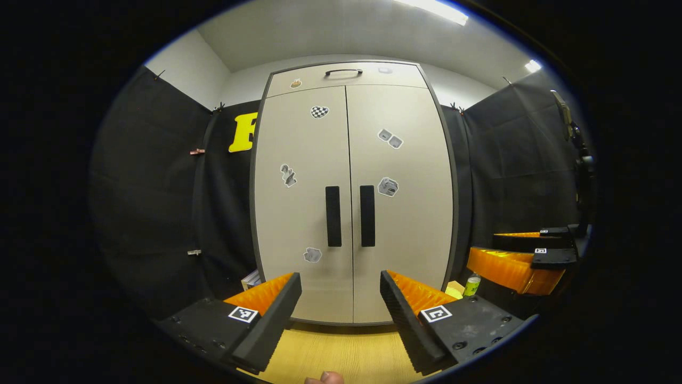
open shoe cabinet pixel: Open shoe cabinet not visible.
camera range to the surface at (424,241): 367 mm.
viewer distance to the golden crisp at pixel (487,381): Can't see any golden crisp.
